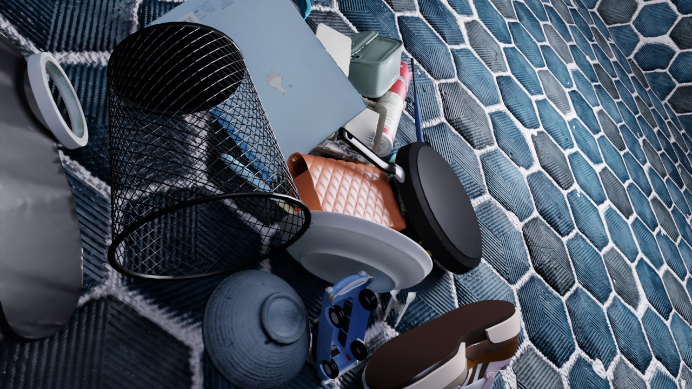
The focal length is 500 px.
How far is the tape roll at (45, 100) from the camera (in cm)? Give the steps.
Edges: (30, 55), (77, 148)
True span ≈ 10.0 cm
Span in the image = sqrt((77 - 30)^2 + (148 - 55)^2) = 104 px
Distance = focal length * true span / span in the image = 500 * 10.0 / 104 = 48.1 cm
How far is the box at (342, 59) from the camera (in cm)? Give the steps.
Edges: (328, 26), (361, 162)
True span ≈ 20.7 cm
Span in the image = sqrt((361 - 328)^2 + (162 - 26)^2) = 140 px
Distance = focal length * true span / span in the image = 500 * 20.7 / 140 = 73.9 cm
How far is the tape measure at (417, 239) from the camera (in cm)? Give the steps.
Edges: (405, 215), (433, 259)
True span ≈ 8.2 cm
Span in the image = sqrt((433 - 405)^2 + (259 - 215)^2) = 52 px
Distance = focal length * true span / span in the image = 500 * 8.2 / 52 = 78.8 cm
